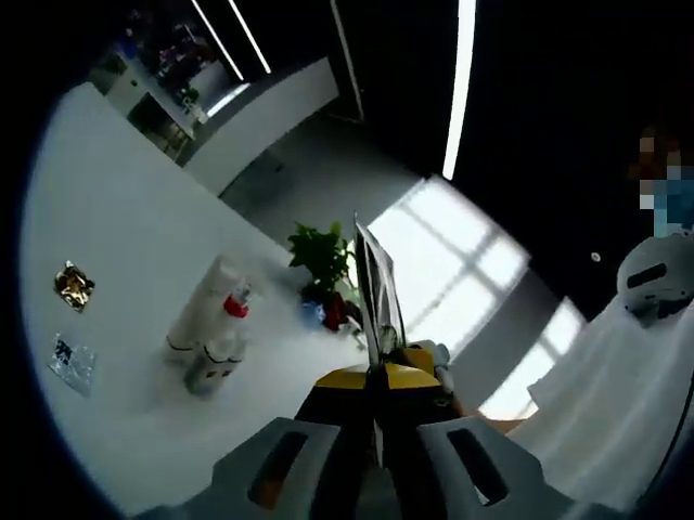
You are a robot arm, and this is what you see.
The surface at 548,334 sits 1.96 meters from the camera.
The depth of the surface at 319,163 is 2.93 meters.
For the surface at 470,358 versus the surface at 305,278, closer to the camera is the surface at 305,278.
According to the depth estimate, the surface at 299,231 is 1.10 meters from the camera.
